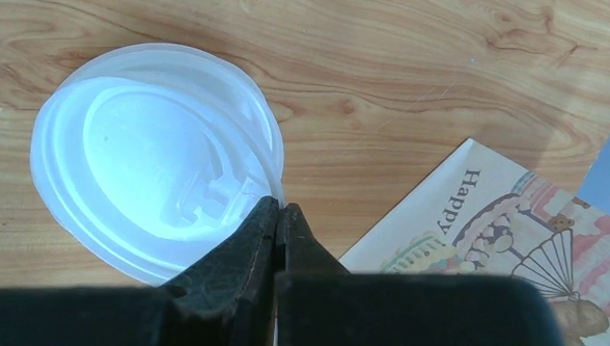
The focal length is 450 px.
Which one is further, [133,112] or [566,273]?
[566,273]

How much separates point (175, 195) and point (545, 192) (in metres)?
0.19

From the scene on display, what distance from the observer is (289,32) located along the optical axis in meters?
0.19

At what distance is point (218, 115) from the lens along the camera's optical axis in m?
0.15

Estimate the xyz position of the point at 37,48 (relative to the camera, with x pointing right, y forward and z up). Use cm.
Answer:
(-9.5, 15.3, 4.4)

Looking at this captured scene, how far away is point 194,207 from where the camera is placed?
0.557ft

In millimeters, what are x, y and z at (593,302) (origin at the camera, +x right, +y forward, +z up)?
(128, 200, -57)

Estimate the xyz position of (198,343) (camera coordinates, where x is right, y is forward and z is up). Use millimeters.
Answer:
(-11, 48, -18)

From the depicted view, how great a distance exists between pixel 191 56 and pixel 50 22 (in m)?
0.05

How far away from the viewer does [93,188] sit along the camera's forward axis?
165mm

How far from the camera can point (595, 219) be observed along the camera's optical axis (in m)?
0.22

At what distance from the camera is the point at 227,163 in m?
0.16

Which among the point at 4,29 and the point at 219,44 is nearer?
the point at 4,29

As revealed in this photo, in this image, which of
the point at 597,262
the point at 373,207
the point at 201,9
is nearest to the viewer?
the point at 201,9

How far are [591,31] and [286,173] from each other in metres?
0.23

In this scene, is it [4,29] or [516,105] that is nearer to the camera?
[4,29]

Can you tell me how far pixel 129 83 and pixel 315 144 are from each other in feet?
0.35

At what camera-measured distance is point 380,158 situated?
0.847 ft

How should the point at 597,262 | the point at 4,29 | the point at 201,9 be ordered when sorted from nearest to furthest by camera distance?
the point at 4,29, the point at 201,9, the point at 597,262

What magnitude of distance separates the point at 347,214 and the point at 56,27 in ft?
0.59

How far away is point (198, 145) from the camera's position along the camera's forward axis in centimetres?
16.1

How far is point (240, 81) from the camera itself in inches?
6.04

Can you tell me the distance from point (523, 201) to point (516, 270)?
40mm
